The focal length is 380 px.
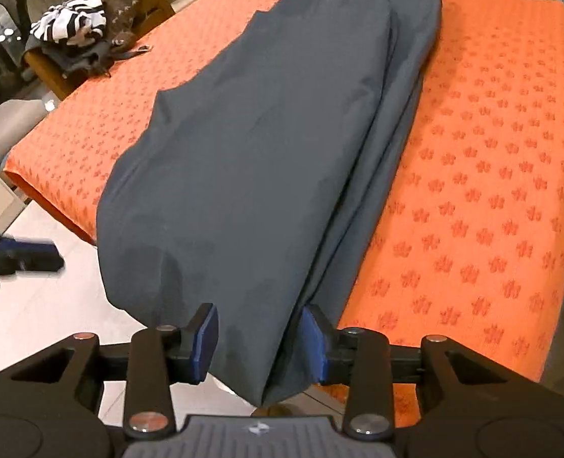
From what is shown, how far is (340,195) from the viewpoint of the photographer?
24.7 centimetres

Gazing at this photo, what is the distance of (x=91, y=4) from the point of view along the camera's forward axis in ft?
2.283

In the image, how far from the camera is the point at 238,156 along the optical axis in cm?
29.2

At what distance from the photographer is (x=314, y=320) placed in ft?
0.373

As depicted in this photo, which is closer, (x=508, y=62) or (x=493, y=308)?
(x=493, y=308)

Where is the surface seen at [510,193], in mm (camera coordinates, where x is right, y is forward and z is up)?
(156, 222, 23)

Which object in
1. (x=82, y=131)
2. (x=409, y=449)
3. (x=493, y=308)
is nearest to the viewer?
(x=409, y=449)

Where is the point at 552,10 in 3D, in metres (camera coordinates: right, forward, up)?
(0.392, 0.365, 0.305)

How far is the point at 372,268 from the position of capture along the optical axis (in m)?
0.224

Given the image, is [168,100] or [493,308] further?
[168,100]

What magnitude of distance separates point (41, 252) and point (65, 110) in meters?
0.442

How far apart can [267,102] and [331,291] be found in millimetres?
188

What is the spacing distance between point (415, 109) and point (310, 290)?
0.185m

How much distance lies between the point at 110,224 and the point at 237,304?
0.542ft

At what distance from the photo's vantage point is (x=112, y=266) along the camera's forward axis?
292 mm

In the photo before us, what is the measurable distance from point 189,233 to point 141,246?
0.048 meters

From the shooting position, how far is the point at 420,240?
0.737 feet

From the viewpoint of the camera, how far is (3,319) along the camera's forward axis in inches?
55.60

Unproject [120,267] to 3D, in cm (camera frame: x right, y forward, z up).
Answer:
(-13.1, 28.7, -3.2)

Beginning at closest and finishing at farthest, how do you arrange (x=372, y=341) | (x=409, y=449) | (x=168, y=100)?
(x=409, y=449) < (x=372, y=341) < (x=168, y=100)

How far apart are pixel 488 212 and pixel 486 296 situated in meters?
0.061

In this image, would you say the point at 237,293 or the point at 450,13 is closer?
the point at 237,293

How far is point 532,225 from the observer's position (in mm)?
203
